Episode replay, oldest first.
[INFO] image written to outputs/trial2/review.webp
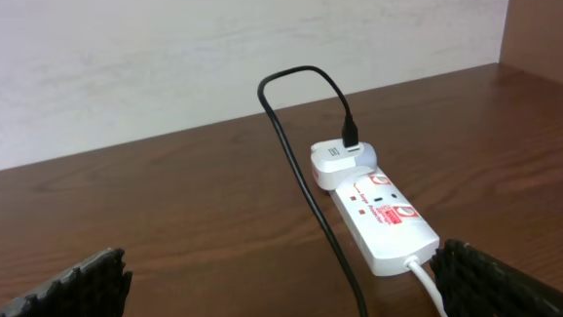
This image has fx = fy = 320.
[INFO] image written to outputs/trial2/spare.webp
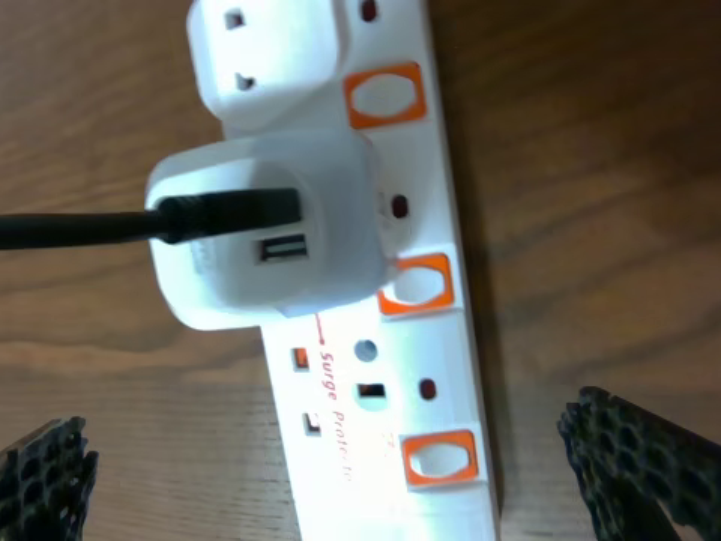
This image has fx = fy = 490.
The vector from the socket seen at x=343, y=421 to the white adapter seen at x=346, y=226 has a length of 7 cm.
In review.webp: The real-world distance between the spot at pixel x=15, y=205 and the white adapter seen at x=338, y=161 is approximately 50 cm.
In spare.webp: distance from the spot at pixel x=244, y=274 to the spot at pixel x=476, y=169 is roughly 8 cm
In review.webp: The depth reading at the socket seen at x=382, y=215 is 30 cm.
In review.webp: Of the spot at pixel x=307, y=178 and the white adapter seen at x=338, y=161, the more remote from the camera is the spot at pixel x=307, y=178.
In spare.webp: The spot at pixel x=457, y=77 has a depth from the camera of 15 cm.
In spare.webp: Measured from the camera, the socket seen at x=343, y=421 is 16 cm away.
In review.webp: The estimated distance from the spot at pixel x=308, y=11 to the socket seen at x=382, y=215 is 40 cm.
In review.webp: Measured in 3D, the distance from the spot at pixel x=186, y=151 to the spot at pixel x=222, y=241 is 24 cm.
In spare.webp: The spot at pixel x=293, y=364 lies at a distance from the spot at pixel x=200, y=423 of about 8 cm.
